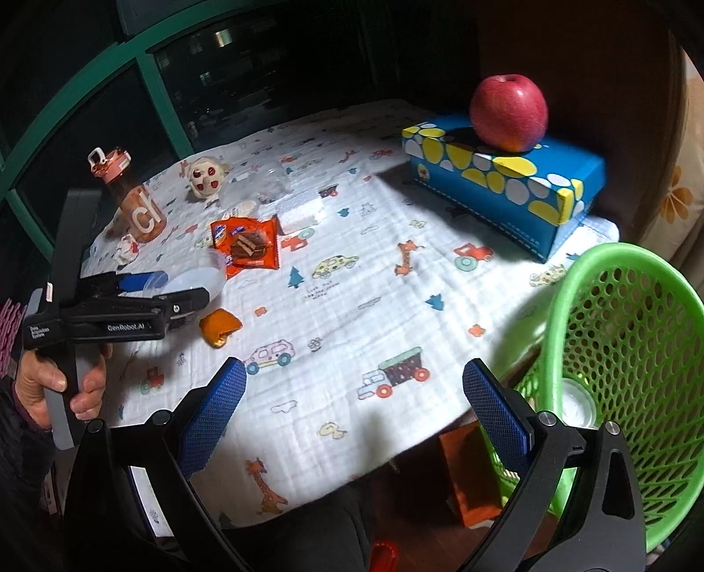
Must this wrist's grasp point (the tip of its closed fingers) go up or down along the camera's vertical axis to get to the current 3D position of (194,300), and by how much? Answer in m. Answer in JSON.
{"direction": "up", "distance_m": 0.023}

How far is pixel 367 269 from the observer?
0.899 ft

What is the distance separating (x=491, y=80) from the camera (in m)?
0.18

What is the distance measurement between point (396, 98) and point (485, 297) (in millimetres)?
760

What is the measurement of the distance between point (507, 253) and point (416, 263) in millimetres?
97

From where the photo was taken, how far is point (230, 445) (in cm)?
17.7

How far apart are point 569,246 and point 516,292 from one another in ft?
0.34

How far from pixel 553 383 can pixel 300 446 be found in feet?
0.56

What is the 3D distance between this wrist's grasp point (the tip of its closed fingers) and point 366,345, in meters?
0.09

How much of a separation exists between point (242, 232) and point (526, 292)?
0.31 meters

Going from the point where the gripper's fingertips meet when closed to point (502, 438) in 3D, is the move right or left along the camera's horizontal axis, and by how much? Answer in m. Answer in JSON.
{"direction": "right", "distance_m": 0.048}

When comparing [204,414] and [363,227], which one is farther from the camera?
[363,227]

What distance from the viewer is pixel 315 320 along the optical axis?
24.6cm

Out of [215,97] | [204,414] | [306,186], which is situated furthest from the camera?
[215,97]

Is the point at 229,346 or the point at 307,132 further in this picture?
the point at 307,132

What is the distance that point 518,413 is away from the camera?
0.07m

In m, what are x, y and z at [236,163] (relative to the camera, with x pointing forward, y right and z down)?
(0.579, -0.292, -0.297)

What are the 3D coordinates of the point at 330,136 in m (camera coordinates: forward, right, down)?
(0.556, -0.055, -0.339)

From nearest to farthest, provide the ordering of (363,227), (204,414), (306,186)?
1. (204,414)
2. (363,227)
3. (306,186)

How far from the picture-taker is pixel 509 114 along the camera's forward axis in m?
0.18

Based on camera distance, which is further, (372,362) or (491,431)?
(372,362)

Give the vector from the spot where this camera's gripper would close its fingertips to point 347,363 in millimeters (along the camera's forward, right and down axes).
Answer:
(81, -6, 27)

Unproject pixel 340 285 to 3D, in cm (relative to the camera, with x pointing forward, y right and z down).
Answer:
(26.7, -1.3, 0.2)

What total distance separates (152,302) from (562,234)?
0.35m

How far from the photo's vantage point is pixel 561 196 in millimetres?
163

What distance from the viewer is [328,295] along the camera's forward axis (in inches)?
10.31

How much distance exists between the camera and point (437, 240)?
0.913 ft
